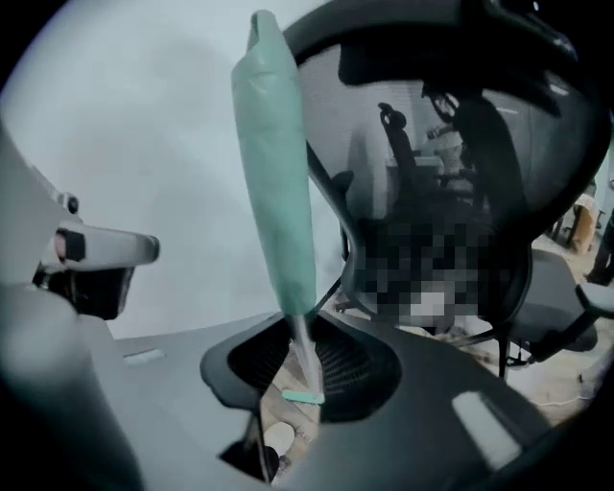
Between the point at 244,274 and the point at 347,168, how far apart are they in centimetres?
76.2

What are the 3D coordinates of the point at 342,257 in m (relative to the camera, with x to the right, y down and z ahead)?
(0.219, 0.092, 0.874)

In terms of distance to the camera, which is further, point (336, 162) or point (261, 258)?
point (336, 162)

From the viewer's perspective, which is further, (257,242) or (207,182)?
(257,242)

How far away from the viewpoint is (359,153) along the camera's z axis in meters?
0.844

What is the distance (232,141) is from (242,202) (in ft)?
0.587

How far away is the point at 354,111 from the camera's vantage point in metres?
0.730

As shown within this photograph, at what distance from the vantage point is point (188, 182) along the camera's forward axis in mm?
280

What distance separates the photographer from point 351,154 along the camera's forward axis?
0.779 m

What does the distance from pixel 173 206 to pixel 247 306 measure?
391mm

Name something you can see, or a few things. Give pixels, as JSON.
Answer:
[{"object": "mint-green broom handle", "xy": [278, 163]}]

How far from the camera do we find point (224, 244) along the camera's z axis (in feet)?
1.254

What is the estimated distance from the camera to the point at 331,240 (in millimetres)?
759

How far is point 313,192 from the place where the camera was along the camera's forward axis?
59.9cm

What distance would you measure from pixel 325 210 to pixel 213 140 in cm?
52.1

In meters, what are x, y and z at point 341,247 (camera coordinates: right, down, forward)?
(0.206, 0.032, 0.849)

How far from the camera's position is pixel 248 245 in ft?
1.444

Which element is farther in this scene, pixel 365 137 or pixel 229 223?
pixel 365 137
